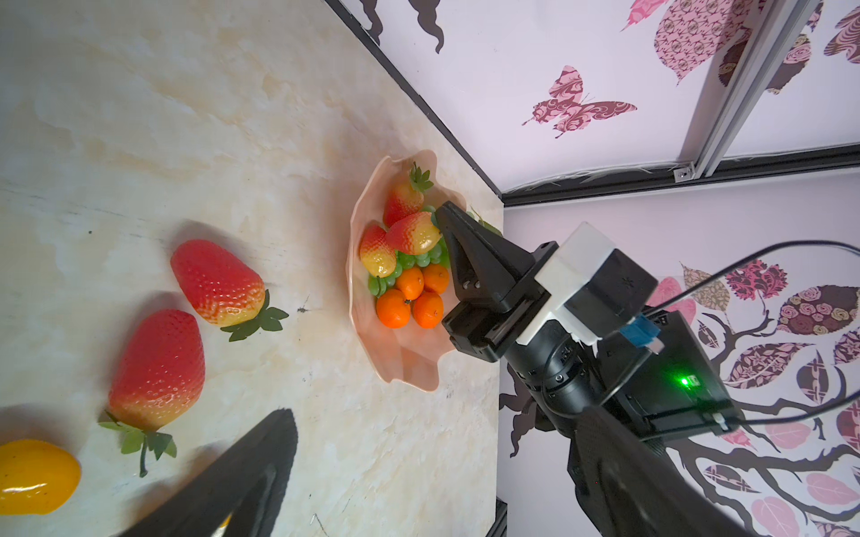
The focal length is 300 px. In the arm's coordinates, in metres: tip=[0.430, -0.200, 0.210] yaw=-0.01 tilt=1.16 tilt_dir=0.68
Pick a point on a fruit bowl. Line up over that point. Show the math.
Fruit bowl: pixel (410, 372)
Going straight down, the gripper lands at: (187, 373)
Error right in the picture: about 0.200 m
Error up in the picture: about -0.030 m
Picture right, in the arm's axes = (cos(yaw), sin(yaw)) = (cos(-0.01), sin(-0.01)) = (1.000, -0.010)
Picture up, in the arm's axes = (-sin(yaw), cos(yaw)) = (0.010, 1.000)
Move = error right * picture right + error up * picture up = 0.200 * (1.000, -0.010) + (-0.030) * (0.010, 1.000) = (0.200, -0.032) m
New position = tip + move = (0.430, -0.200) + (0.200, -0.032) = (0.630, -0.232) m
Distance to move = sqrt(0.200^2 + (-0.032)^2) = 0.203 m
Lined up already (within 0.02 m)? 0.203 >= 0.02, so no
